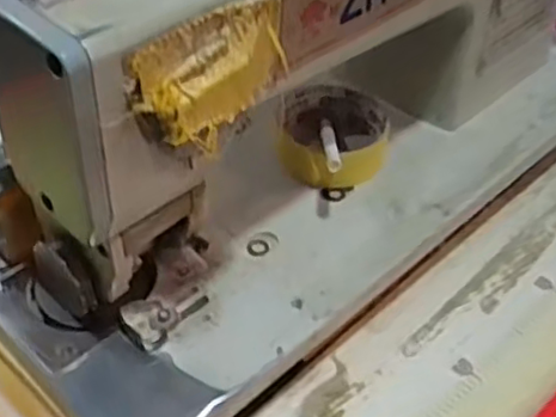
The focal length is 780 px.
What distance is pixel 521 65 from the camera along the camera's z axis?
63.5 centimetres

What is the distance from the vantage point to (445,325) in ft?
1.761

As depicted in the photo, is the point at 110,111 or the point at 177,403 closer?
the point at 110,111

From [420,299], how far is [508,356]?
6.6 cm

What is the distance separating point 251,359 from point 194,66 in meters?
0.181

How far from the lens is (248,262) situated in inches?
19.61

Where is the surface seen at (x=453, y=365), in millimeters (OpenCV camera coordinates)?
(111, 100, 514)

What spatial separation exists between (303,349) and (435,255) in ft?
0.559

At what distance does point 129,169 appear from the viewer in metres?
0.362

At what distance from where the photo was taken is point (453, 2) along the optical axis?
0.519 m

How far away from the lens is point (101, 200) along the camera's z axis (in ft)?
1.185

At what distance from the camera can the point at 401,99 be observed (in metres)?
0.613

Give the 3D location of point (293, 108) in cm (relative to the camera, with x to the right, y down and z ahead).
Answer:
(1.1, -7.5, 58.4)

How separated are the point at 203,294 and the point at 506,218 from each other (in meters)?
0.273

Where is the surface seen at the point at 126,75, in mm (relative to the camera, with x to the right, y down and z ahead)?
(-65, -57, 327)

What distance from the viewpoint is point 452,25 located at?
0.549m

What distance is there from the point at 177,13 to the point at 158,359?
8.01 inches

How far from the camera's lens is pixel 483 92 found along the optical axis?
1.976 ft

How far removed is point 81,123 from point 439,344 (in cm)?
30.3
